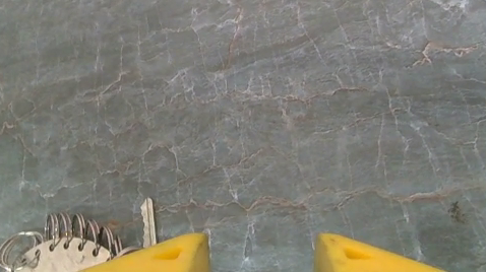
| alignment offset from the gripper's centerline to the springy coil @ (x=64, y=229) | left 11.9 cm, down 10.1 cm |
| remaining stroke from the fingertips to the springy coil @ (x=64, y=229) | 11.2 cm |
